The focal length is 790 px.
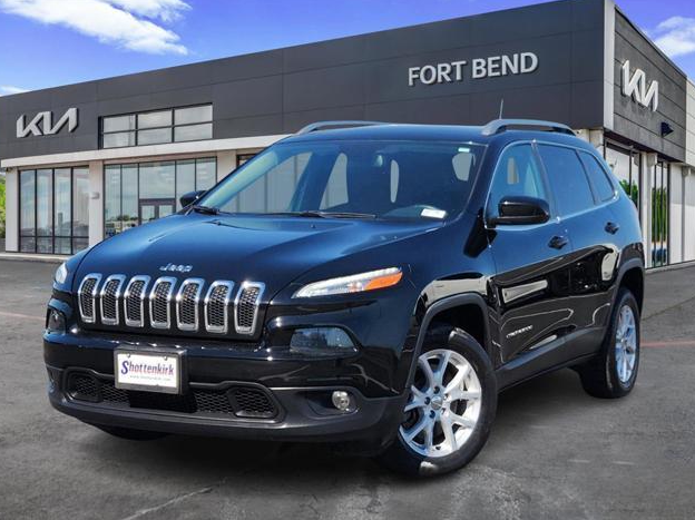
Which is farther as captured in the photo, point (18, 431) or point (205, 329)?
point (18, 431)

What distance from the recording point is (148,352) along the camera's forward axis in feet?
10.9

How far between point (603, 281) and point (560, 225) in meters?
0.70

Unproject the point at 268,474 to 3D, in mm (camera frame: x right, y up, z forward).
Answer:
(-376, -1028, 3787)

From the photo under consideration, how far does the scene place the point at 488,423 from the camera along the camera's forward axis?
3.86 metres

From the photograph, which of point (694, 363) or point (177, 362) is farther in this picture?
point (694, 363)

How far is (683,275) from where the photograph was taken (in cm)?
2157

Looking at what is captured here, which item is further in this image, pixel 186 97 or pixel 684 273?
pixel 186 97

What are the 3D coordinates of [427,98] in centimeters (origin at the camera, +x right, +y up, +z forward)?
(219, 444, 2182)

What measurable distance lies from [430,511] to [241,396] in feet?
3.05

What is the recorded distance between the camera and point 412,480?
3.68m

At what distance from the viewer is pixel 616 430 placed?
15.7ft

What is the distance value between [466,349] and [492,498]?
690 mm

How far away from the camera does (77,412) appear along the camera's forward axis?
3.59 m

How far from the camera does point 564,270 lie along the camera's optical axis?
15.6 feet

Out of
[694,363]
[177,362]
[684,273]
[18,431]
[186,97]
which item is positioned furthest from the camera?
[186,97]

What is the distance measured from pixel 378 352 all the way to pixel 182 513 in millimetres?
1056

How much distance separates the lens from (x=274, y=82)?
989 inches

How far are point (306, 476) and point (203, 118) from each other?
82.1 ft

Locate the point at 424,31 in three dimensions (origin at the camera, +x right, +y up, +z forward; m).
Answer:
(2.11, 6.23, 21.64)

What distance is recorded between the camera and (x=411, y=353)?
3383 mm

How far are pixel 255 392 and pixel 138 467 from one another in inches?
42.5

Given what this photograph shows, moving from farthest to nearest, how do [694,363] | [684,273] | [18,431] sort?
1. [684,273]
2. [694,363]
3. [18,431]
